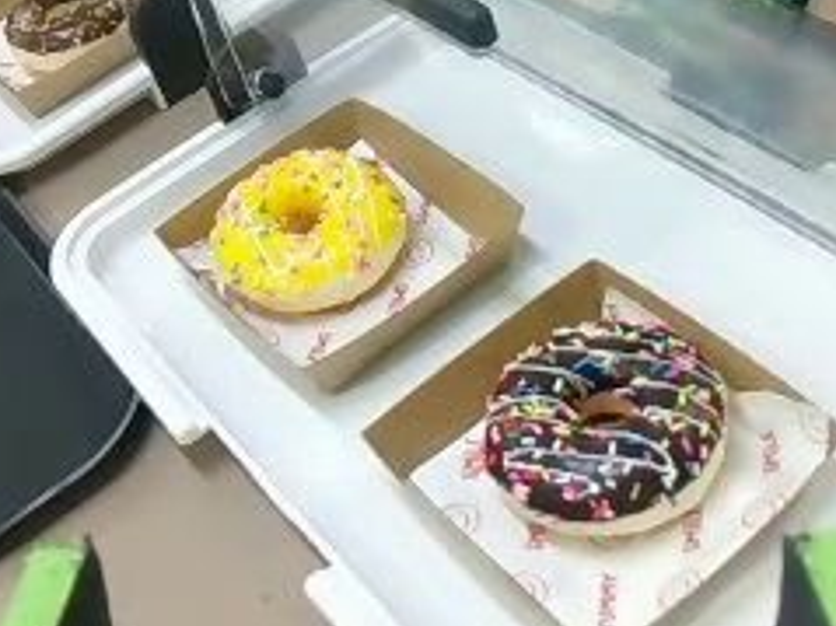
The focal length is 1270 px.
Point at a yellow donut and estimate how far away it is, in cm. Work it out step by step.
Location: (309, 236)
Edge pixels: (215, 232), (404, 232)
Size in the image = 404 - 215 = 189 px
Actual size: about 9.3 cm
Distance from the camera = focal length * actual size / size in the image = 1270 * 9.3 / 189 = 62.5 cm
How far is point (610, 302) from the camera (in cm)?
53.3
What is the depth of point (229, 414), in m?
0.564
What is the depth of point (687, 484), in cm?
44.8
